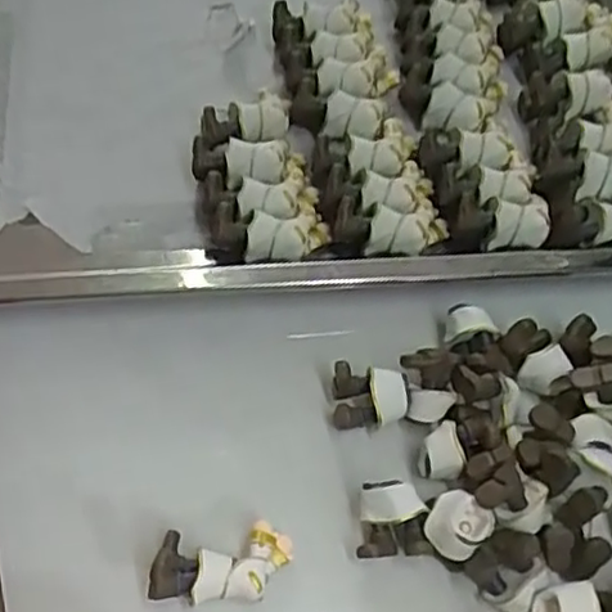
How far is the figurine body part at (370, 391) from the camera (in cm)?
30.6
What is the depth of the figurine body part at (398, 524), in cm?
28.3
